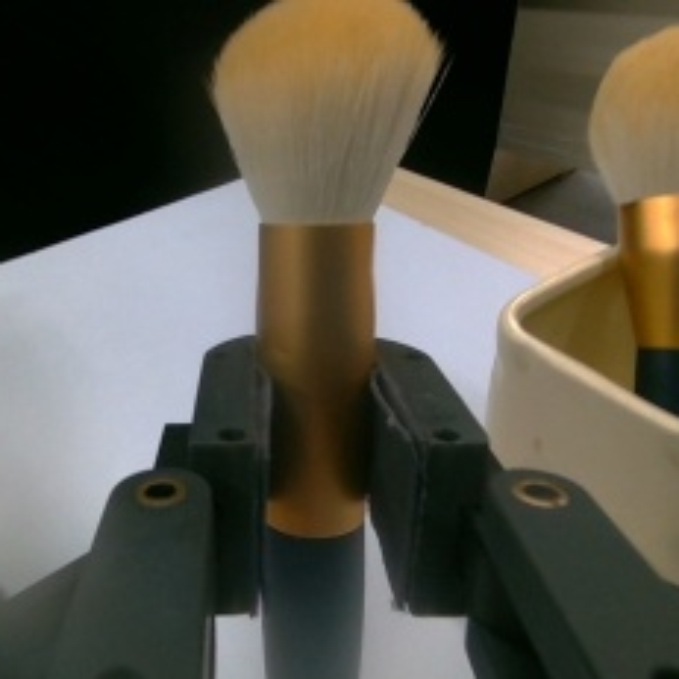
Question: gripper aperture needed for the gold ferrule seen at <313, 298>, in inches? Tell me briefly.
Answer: In reality, the gold ferrule seen at <313, 298> is 0.5 inches wide.

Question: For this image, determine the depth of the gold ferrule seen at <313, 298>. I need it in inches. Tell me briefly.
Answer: From the viewpoint of this photo, the gold ferrule seen at <313, 298> is 3.1 inches away.

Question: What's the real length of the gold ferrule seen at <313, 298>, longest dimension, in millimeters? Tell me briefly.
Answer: The longest measurement of the gold ferrule seen at <313, 298> is around 42 millimeters.

